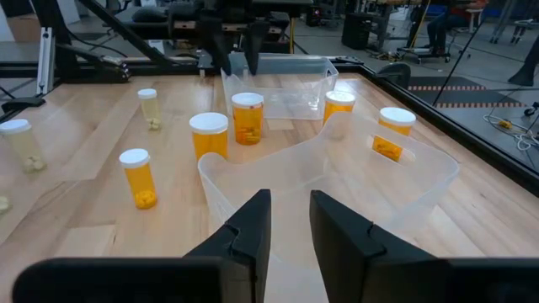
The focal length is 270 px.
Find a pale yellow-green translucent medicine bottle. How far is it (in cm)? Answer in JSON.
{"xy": [15, 129], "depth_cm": 31.1}
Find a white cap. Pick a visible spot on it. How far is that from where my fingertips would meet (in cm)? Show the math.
Where the fingertips would meet: pixel (293, 200), depth ~ 10.9 cm
White cap: pixel (208, 123), depth ~ 32.0 cm
Ahead = object depth - fingertip depth = 32.0 - 10.9 = 21.1 cm
Right of the fingertips ~ -7.9 cm
Down from the fingertips ~ -5.4 cm
Total distance = sqrt(ahead**2 + right**2 + down**2) = sqrt(21.1**2 + (-7.9)**2 + (-5.4)**2) = 23.2 cm
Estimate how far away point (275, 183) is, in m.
0.326
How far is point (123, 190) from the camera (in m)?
0.315
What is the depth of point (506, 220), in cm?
30.1
